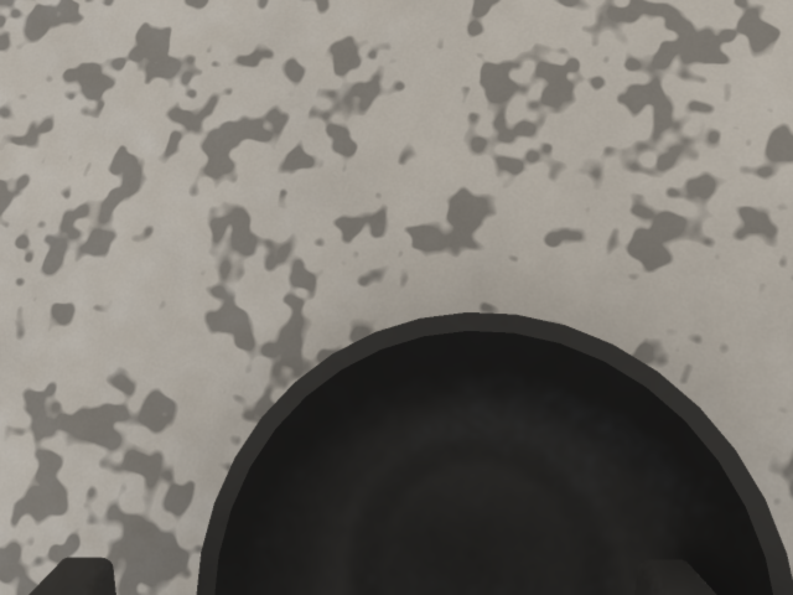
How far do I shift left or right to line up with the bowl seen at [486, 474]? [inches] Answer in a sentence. The left/right gap between the gripper fingers and the bowl seen at [486, 474] measures 0.8 in to the right.
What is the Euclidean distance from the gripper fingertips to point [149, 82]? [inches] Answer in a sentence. The Euclidean distance from the gripper fingertips to point [149, 82] is 4.7 in.
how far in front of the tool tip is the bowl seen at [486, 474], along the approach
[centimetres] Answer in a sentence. The approach-axis offset between the TCP and the bowl seen at [486, 474] is 2.0 cm.
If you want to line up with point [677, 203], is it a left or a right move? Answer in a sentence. The side of the gripper that point [677, 203] is on is the right.
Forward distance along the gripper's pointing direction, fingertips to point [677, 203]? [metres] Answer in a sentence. Only counting the approach direction, point [677, 203] is forward of the fingertip plane by 0.039 m.
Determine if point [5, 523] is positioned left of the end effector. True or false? true
